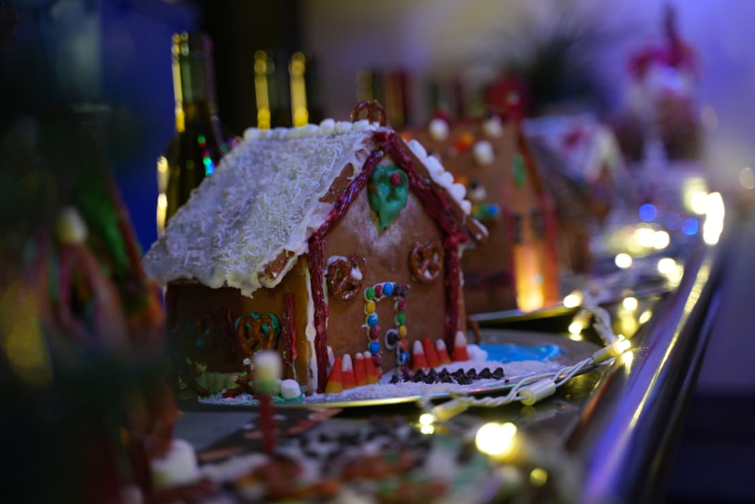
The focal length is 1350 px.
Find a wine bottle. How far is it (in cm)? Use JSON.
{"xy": [190, 127], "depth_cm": 103.4}
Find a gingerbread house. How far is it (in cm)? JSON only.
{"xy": [315, 252], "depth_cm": 87.4}
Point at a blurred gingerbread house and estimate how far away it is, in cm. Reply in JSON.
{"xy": [500, 212], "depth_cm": 127.2}
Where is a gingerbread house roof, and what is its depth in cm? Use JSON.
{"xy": [279, 204], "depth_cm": 89.3}
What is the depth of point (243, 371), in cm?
89.6
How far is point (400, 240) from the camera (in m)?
0.956
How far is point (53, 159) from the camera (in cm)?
64.2
